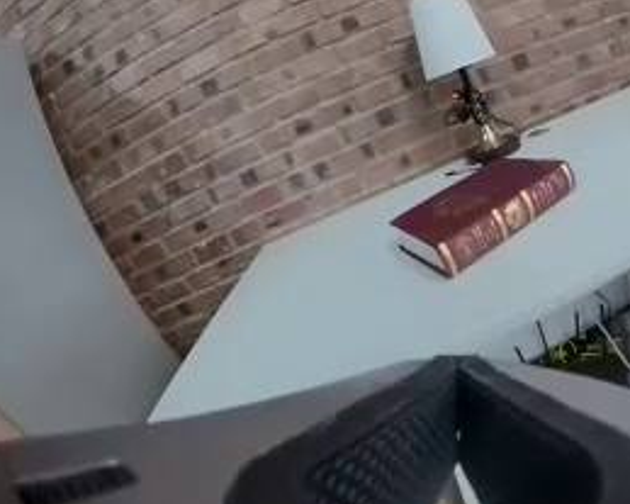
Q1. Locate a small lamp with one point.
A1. (453, 49)

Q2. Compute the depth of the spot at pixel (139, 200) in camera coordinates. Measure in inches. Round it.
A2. 39 inches

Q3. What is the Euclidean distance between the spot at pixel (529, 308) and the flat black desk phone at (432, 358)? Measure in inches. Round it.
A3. Not in this picture

